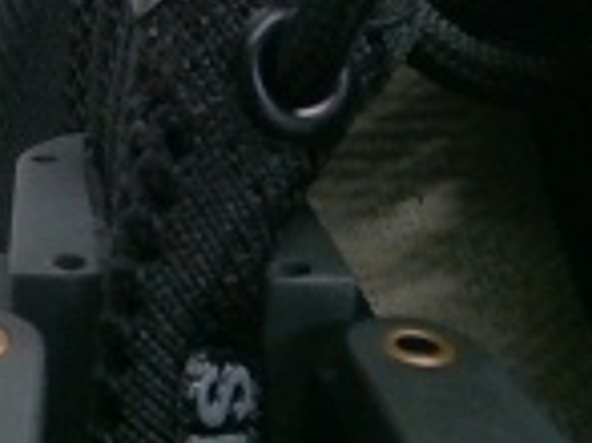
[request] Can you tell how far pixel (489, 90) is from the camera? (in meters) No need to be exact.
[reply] Maybe 0.11 m.
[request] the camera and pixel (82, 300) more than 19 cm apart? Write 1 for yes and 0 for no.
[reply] 0
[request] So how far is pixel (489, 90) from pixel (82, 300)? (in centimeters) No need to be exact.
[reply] Estimated: 6 cm.
